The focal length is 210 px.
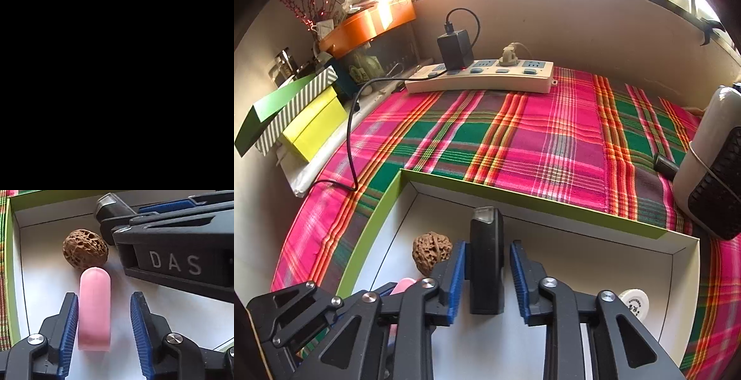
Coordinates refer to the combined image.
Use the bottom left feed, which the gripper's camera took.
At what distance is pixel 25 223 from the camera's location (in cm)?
15.9

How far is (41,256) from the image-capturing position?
152 millimetres

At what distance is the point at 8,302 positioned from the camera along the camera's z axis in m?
0.096

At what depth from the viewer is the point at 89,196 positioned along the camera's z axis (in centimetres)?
16.0

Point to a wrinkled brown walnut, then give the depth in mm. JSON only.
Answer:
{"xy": [84, 248], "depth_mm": 128}

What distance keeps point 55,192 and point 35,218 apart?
3.0cm

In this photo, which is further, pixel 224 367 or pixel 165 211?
pixel 165 211

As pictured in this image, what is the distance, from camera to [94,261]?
0.132 m

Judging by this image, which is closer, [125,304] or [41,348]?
[41,348]

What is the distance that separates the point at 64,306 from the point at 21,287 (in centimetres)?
4.8

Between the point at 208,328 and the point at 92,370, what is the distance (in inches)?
3.26

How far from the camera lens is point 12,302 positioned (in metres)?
0.104

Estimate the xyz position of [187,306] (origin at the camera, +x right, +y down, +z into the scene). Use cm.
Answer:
(5.0, 1.6, 14.6)

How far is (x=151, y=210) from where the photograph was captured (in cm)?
14.4

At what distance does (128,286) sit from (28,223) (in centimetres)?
9.7

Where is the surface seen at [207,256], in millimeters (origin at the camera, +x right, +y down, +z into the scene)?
(22, -6, 48)

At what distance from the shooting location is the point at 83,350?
12.4 centimetres

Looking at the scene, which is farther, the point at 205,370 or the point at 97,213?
the point at 97,213
